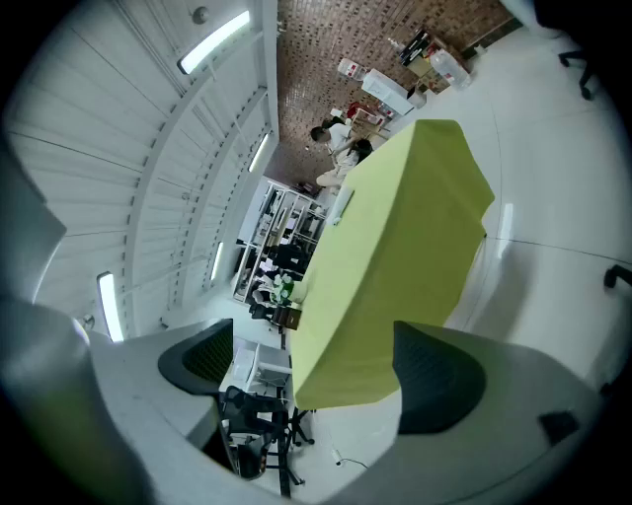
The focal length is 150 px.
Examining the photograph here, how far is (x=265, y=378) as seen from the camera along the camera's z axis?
7.037 ft

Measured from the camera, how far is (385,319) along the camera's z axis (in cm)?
35.8

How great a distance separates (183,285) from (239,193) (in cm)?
278.0

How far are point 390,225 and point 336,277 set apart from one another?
24.7 cm

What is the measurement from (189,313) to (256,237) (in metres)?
2.586

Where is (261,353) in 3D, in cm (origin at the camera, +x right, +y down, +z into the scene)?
(-92.3, 189.0, 235.8)

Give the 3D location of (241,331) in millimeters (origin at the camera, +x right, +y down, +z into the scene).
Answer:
(-1638, 1901, 3070)

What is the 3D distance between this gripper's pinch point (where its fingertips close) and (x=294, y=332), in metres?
0.669

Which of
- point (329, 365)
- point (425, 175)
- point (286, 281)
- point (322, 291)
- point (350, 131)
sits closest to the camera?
point (425, 175)

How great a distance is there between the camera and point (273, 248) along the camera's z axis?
113.56 inches

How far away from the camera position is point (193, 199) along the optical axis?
2.292 metres

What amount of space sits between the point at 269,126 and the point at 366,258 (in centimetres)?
509.1

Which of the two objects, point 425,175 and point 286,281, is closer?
point 425,175

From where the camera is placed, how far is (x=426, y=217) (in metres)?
0.322

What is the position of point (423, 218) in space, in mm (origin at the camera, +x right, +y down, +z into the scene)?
(280, -81, 322)

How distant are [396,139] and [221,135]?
3.206 m

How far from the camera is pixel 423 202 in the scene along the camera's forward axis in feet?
1.039

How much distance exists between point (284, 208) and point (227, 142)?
2.175 metres

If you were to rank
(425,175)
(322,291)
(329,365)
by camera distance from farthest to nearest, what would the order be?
(322,291)
(329,365)
(425,175)

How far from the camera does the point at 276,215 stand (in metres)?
4.053

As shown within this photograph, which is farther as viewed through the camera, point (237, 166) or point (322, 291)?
point (237, 166)

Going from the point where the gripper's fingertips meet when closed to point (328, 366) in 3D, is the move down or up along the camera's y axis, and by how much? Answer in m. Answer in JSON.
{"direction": "down", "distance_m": 0.291}

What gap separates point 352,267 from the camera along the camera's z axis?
417 millimetres

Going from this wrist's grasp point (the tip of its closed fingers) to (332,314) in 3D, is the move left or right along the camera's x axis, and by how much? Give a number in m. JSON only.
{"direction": "right", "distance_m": 0.067}

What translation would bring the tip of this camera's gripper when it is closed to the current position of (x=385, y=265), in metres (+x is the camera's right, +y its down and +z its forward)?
(0.185, -0.017, 0.232)

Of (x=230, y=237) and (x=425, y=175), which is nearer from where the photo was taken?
(x=425, y=175)

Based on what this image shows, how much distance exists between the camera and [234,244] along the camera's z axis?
416.6 centimetres
